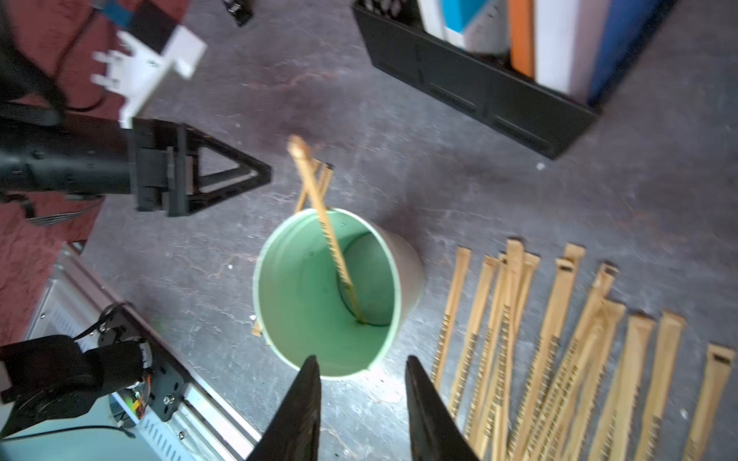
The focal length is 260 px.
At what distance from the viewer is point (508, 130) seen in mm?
283

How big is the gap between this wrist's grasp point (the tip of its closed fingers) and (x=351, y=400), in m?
0.259

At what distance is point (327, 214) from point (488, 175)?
0.680 ft

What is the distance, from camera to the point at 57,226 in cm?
50.3

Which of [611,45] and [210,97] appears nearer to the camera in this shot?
[611,45]

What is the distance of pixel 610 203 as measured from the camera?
25.7cm

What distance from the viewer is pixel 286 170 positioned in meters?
0.379

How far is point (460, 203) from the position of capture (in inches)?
11.81

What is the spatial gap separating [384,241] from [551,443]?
262mm

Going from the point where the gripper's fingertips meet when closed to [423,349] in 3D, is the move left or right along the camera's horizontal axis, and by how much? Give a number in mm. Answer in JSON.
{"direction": "right", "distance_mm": 66}

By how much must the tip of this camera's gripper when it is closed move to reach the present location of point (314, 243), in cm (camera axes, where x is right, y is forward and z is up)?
(-4.7, 14.3, 3.6)

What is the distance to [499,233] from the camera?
0.284m

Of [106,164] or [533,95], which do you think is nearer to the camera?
[106,164]

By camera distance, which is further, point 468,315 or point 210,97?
point 210,97

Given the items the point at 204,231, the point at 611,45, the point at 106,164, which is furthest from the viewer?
the point at 204,231

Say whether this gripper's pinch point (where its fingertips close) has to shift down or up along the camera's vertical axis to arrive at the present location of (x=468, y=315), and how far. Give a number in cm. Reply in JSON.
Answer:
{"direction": "down", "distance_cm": 4.1}

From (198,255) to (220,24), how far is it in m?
0.382

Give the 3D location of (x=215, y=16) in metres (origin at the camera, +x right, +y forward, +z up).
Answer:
(-0.270, 0.469, 0.354)

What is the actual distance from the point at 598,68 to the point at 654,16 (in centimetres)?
8.1

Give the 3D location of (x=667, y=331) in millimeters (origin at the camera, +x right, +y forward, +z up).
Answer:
(272, 232, -88)

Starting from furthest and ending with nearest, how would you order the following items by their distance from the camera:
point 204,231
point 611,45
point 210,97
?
1. point 210,97
2. point 204,231
3. point 611,45

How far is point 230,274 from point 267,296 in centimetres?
23.5

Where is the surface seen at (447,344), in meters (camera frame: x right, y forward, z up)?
(0.091, 0.285, -0.122)

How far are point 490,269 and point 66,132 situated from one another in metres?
0.376

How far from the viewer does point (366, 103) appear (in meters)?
0.354

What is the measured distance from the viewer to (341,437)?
1.011 ft

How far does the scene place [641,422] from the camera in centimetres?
23.0
